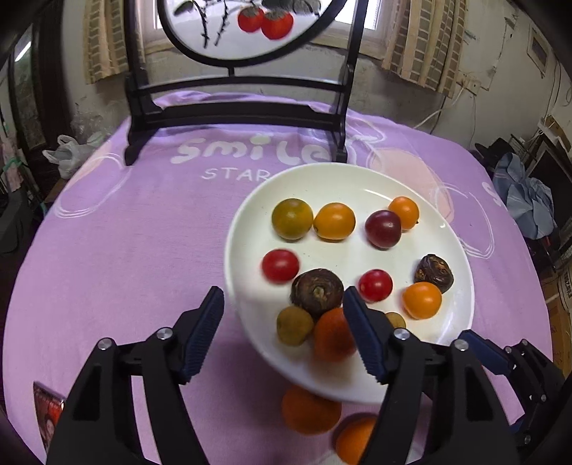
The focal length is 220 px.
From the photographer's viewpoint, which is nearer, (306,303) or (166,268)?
(306,303)

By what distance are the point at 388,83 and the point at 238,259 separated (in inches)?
39.09

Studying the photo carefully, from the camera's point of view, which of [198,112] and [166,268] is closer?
[166,268]

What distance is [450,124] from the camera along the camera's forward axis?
0.766 meters

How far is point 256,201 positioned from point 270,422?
7.68 inches

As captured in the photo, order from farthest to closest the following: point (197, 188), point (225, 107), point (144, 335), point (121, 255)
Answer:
point (225, 107) → point (197, 188) → point (121, 255) → point (144, 335)

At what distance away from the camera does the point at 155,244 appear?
200 millimetres

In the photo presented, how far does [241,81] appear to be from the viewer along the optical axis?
0.848ft

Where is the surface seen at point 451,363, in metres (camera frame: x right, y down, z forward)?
(0.063, 0.048, 0.054)

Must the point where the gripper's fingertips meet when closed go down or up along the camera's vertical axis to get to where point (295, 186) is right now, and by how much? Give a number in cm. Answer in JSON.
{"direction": "up", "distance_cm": 8.8}

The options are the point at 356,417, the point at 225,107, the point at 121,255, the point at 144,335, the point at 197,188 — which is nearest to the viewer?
the point at 356,417

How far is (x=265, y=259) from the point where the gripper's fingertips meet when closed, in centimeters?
4.8

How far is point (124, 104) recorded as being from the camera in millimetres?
738

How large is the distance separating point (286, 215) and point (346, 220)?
0.185 ft

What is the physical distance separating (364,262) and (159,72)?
3.602 feet

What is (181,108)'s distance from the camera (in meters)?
0.295

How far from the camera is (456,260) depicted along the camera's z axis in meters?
0.192

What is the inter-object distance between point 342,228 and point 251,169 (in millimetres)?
143

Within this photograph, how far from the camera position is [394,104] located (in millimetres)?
781

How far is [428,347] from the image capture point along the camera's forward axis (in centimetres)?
6.7

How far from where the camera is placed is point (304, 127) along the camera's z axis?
348mm

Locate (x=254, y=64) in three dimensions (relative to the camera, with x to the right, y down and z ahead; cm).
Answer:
(-3.9, -23.2, 23.0)

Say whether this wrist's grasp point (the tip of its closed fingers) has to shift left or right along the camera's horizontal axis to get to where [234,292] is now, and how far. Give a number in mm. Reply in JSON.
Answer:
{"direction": "left", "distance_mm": 33}

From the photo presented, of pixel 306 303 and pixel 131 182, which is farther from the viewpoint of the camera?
pixel 131 182

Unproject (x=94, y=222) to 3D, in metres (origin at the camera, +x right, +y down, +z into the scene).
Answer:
(-0.241, -0.016, 0.204)

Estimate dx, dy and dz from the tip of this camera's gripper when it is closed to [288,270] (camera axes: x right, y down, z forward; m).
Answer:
(0.005, -0.007, 0.039)

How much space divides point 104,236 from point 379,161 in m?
0.400
